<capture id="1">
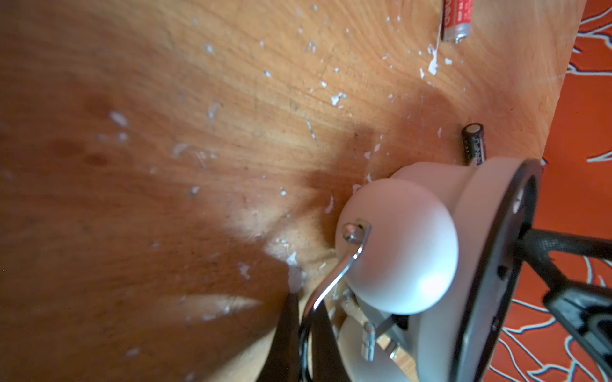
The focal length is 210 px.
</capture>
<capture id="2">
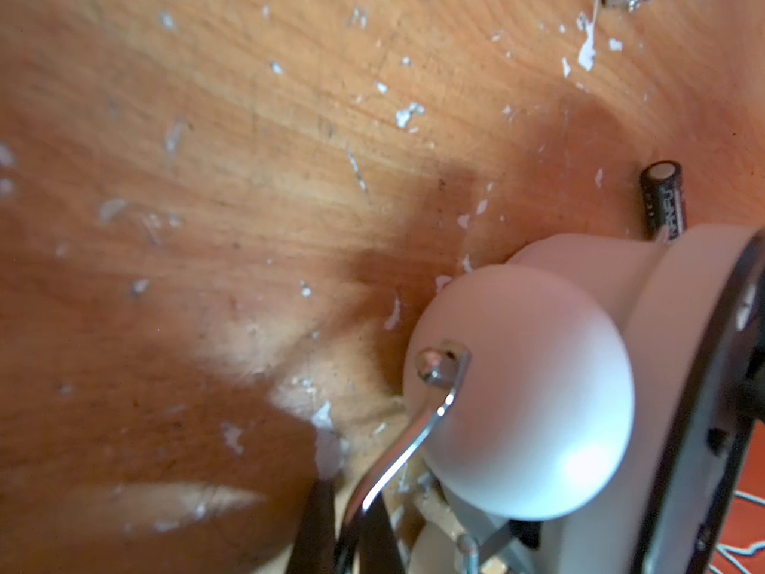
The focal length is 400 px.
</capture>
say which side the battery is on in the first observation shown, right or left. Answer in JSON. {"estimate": "right"}
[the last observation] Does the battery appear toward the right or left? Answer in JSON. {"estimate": "right"}
